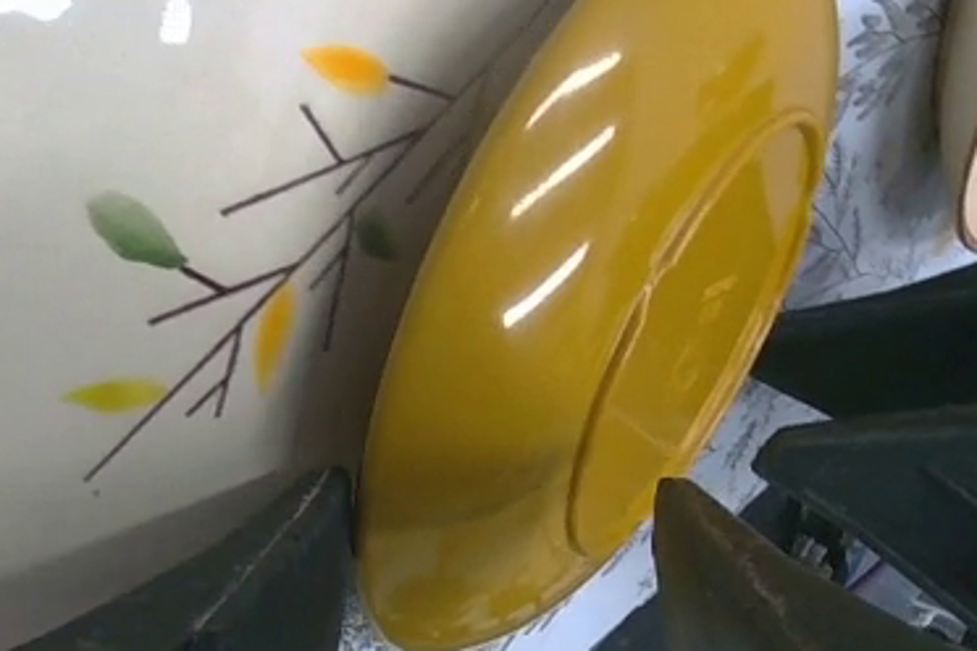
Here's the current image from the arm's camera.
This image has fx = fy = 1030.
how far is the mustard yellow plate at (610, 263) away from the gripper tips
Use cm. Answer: 3.7 centimeters
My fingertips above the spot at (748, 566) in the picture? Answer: yes
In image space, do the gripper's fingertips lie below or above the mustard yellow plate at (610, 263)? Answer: below
